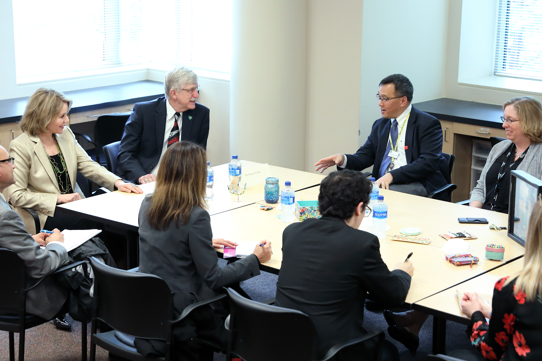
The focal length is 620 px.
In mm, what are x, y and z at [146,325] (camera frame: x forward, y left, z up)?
(2526, 505, -589)

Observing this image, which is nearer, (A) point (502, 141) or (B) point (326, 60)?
(A) point (502, 141)

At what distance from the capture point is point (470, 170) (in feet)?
18.5

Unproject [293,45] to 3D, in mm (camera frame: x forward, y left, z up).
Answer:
(5543, -196, 1200)

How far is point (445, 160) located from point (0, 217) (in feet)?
9.72

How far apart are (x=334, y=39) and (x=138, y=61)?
8.82 ft

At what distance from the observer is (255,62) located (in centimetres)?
549

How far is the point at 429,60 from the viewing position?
5886mm

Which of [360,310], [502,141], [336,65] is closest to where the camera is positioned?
[360,310]

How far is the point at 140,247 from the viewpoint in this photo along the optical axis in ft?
9.12

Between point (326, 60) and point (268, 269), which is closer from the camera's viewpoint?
point (268, 269)

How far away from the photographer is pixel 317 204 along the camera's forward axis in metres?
3.34

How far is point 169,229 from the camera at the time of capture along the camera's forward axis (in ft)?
8.67

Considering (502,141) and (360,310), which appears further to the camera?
(502,141)

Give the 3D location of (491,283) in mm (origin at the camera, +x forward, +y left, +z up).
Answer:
(2607, -908, -424)

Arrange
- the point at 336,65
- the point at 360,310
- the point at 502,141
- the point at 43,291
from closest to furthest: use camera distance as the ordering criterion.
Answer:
the point at 360,310 < the point at 43,291 < the point at 502,141 < the point at 336,65

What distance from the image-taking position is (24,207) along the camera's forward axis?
12.5 ft

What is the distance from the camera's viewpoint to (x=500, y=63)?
6.19m

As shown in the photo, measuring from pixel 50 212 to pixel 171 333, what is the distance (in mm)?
1690

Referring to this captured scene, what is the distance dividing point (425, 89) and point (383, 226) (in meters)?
3.14

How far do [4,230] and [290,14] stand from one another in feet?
11.3

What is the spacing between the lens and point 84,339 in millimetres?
3071

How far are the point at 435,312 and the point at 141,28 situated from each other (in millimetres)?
5551
